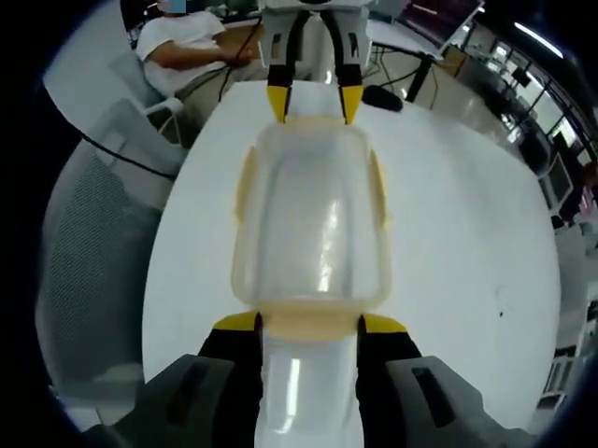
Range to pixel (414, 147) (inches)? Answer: 12.1 inches.
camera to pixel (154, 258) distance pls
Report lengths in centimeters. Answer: 21.5 centimeters.
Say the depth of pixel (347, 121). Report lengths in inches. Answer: 7.1 inches.
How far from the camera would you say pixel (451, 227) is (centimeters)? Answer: 25.1 centimeters.
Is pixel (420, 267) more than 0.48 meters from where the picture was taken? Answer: No.
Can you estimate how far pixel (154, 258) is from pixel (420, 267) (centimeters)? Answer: 36.4 centimeters.
